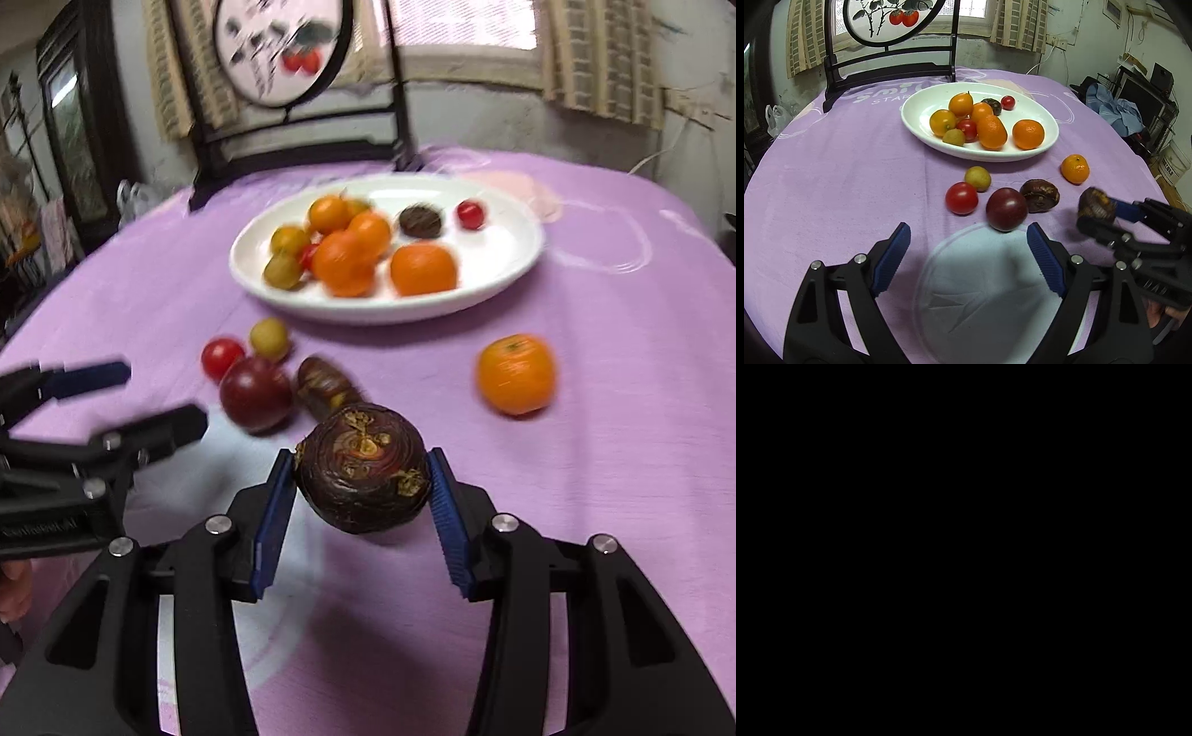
From where this photo was taken, how far away is the yellow-green fruit seen at 977,178?
[A] 0.172 meters [B] 0.508 meters [C] 0.873 meters [D] 0.295 meters
A
Please verify whether the lens is less than 0.06 meters from the dark red plum seen at 1007,208.
[A] Yes [B] No
B
Need the closer of the small orange seen at 1075,169 and the surface at 945,30 to the camera.
[A] the surface at 945,30 [B] the small orange seen at 1075,169
B
How far from the camera would you say the red tomato seen at 962,198 is?
[A] 0.092 meters [B] 0.151 meters
B
what is distance of the surface at 963,309 to the camera
[A] 0.032 meters [B] 0.191 meters [C] 0.058 meters [D] 0.106 meters
D
What's the camera's distance to the white oval plate seen at 918,112?
[A] 0.146 meters [B] 0.266 meters
B
Depth of the surface at 846,183 from the viewer?
[A] 0.064 meters [B] 0.104 meters [C] 0.276 meters [D] 0.169 meters
D
